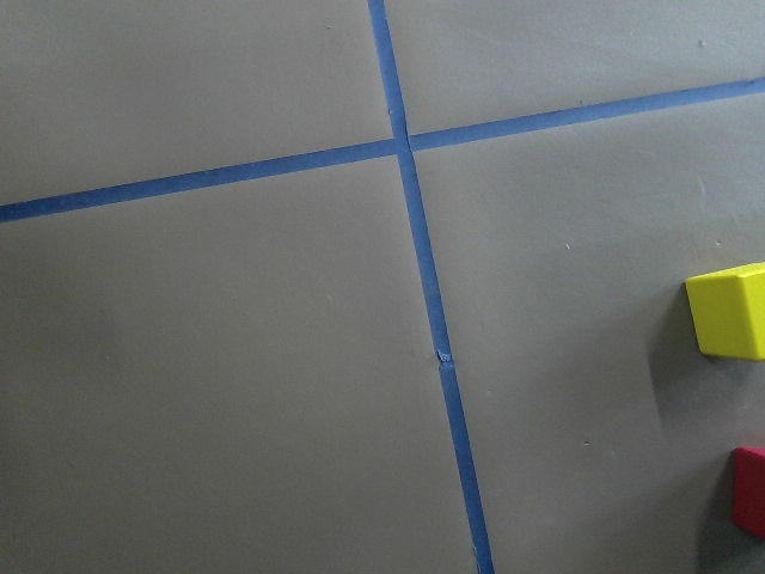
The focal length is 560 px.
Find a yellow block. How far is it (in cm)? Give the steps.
Pixel: (726, 298)
Endpoints: (725, 270), (725, 355)
Span in pixels = 355 - 270 = 85 px
Actual span ≈ 5.1 cm
Distance from the camera = focal length × actual span / span in pixels = 560 × 5.1 / 85 = 33.6 cm
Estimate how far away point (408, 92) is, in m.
0.34
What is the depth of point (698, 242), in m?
0.36
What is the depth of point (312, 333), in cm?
33.4
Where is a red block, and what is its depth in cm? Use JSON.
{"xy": [747, 459], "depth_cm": 34.4}
